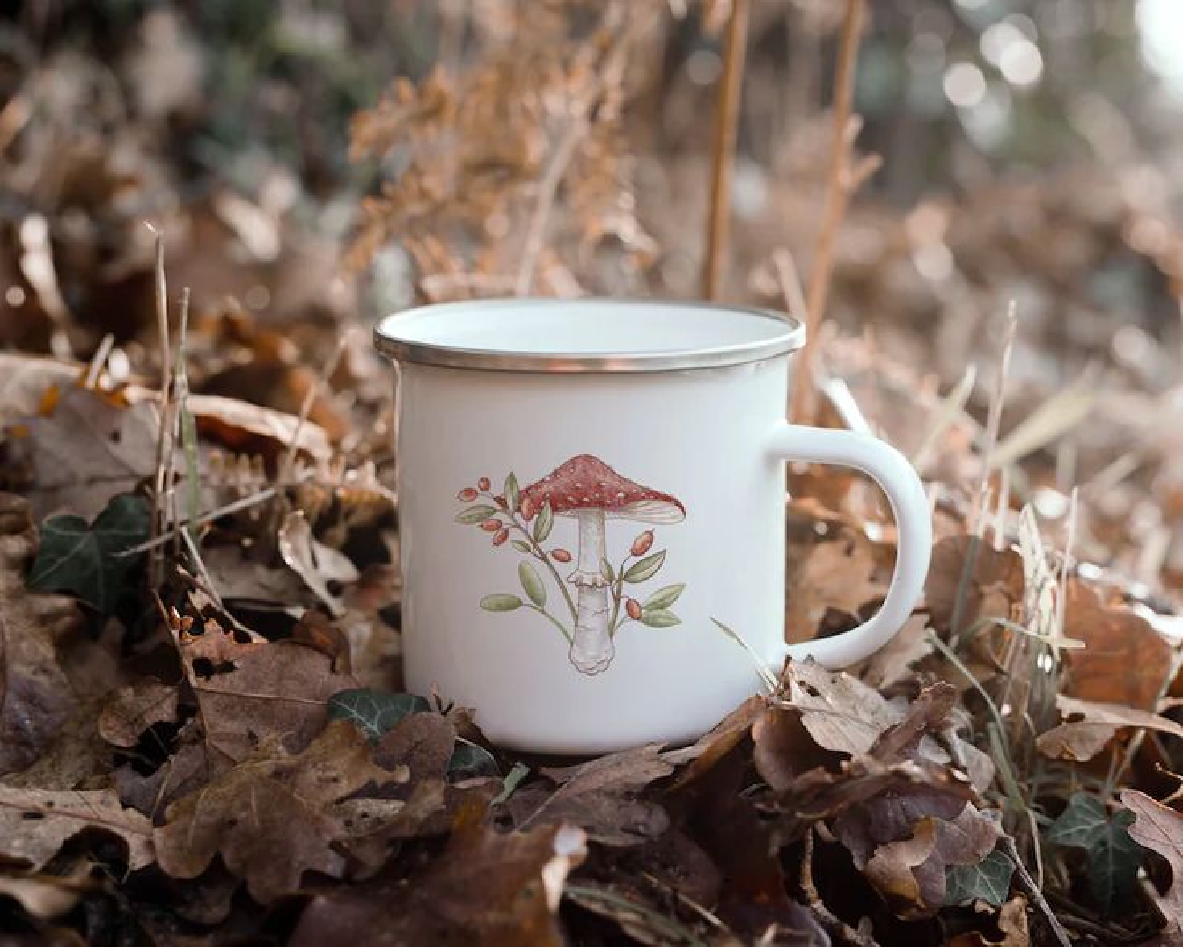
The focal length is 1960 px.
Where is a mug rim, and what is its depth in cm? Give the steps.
Pixel: (586, 361)
Edges: (374, 342), (802, 342)
Span in pixels = 802 − 374 = 428 px
True span ≈ 8.5 cm
Distance = focal length × true span / span in pixels = 1960 × 8.5 / 428 = 38.9 cm
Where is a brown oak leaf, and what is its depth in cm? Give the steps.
Pixel: (271, 814)
Edges: (164, 868), (403, 772)
Span in pixels = √((403 − 164)² + (868 − 772)²) = 258 px
True span ≈ 4.9 cm
Distance = focal length × true span / span in pixels = 1960 × 4.9 / 258 = 37.2 cm
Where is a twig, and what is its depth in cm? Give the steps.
Pixel: (164, 416)
Edges: (155, 587), (161, 235)
Span in pixels = √((161 − 155)² + (587 − 235)²) = 352 px
True span ≈ 7.9 cm
Distance = focal length × true span / span in pixels = 1960 × 7.9 / 352 = 44.0 cm
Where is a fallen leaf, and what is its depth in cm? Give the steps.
Pixel: (459, 894)
Edges: (292, 936), (581, 859)
Span in pixels = √((581 − 292)² + (936 − 859)²) = 299 px
True span ≈ 5.4 cm
Distance = focal length × true span / span in pixels = 1960 × 5.4 / 299 = 35.4 cm
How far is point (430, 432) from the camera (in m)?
0.40
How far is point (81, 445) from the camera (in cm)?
46.6
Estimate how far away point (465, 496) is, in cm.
40.1
